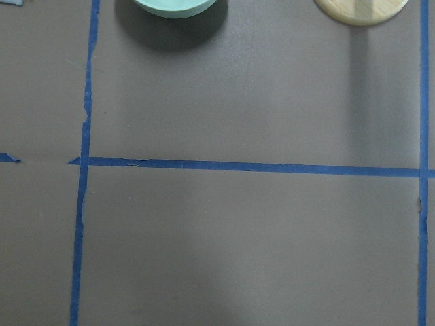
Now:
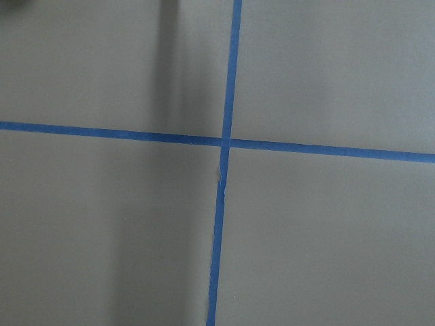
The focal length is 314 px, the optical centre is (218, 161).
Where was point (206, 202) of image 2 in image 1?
[409, 233]
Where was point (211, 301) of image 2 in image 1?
out of view
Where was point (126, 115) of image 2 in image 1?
[324, 150]
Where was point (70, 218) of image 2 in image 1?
[276, 256]
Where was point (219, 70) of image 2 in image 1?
[412, 103]
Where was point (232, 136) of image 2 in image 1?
[429, 167]
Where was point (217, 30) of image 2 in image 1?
[406, 65]
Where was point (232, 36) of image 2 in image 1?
[422, 70]
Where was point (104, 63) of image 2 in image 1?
[299, 99]
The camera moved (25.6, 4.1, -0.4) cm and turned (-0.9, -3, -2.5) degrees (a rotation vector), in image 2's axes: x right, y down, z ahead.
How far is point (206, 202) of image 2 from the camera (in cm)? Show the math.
In image 1: (409, 233)
Lens distortion: small
Without the rotation = (409, 233) rotated by (0.9, 3, 2.5) degrees = (428, 239)
Disparity in x = 428 − 206 = 222 px
Pixels from centre = 428 − 218 = 210 px
Depth = (focal length × move right − pixels from centre × move ahead) / disparity = (314 × 25.6 − 210 × (-0.4)) / 222 = (8038.4 − (-84)) / 222 = 8122.4 / 222 = 36.6 cm
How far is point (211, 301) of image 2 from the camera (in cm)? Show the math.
In image 1: out of view, so can't triangulate
Estimated depth ≈ 36.1 cm
